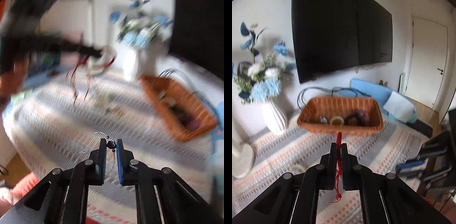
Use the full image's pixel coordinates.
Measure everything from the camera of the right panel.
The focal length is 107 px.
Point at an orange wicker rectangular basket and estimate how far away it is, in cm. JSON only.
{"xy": [314, 110], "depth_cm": 46.1}
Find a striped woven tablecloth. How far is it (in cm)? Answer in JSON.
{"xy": [287, 151], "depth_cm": 32.0}
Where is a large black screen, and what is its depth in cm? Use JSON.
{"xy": [342, 37], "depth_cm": 39.5}
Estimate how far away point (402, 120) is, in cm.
36.8
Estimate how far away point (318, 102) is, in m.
0.475
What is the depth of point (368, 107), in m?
0.452
